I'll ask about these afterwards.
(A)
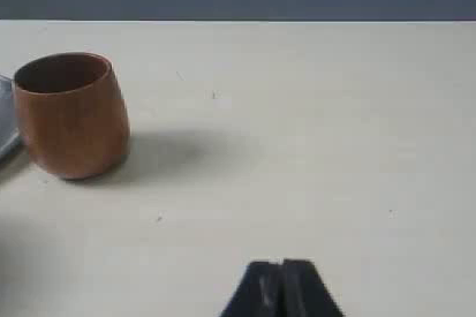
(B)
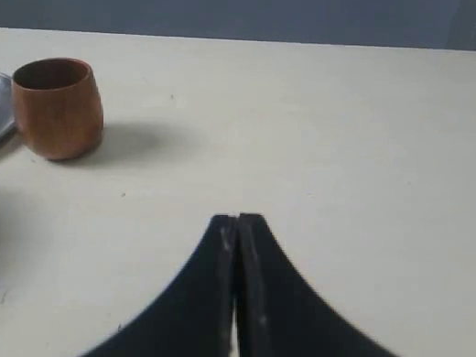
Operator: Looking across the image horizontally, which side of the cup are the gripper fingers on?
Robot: Right
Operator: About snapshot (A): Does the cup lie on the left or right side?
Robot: Left
